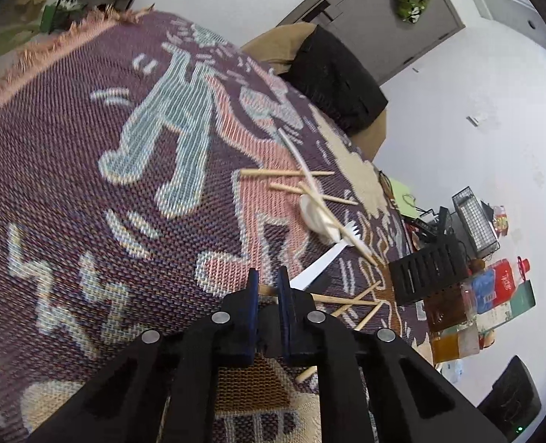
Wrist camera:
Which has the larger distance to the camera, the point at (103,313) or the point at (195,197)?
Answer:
The point at (195,197)
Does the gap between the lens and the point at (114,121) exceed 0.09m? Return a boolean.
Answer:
True
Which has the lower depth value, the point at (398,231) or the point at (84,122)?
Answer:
The point at (84,122)
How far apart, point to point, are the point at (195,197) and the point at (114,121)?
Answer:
About 0.081m
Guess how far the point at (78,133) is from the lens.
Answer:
About 0.094m
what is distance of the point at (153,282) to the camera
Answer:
About 0.100m
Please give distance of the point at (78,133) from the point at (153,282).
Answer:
About 0.104m
